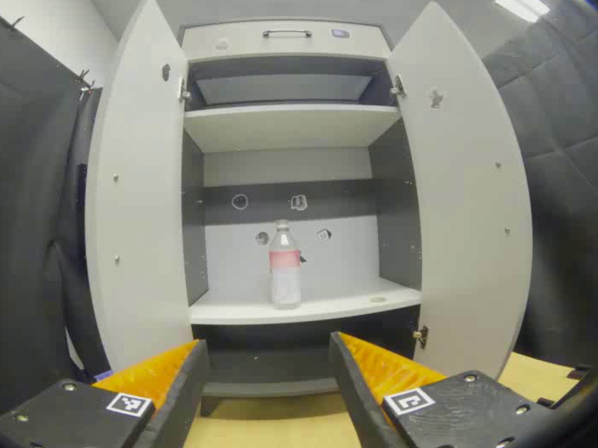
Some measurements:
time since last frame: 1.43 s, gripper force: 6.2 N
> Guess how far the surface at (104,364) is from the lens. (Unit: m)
0.830
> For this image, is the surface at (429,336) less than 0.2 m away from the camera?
no
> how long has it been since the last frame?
1.43 s
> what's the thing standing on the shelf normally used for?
it's a bottle, normally used for holding a drink or other liquid.
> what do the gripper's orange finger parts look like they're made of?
they look like a flexible plastic or rubbery material.
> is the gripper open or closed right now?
the gripper is open, with a gap between its two fingers.
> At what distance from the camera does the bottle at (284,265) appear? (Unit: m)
0.545
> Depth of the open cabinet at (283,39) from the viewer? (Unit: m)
0.527
